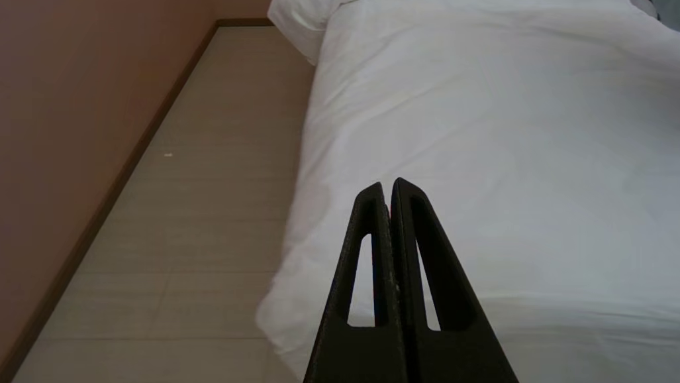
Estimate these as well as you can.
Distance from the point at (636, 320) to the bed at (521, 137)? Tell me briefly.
10.4 in
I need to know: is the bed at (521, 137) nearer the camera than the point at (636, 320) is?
no
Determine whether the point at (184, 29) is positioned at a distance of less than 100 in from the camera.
yes
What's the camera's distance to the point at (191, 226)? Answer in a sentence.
That's 50.8 in.
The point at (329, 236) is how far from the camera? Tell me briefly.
Approximately 18.3 in.
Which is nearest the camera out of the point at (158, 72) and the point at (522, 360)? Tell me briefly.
Looks like the point at (522, 360).
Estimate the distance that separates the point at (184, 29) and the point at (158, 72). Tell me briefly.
Just about 15.3 in.
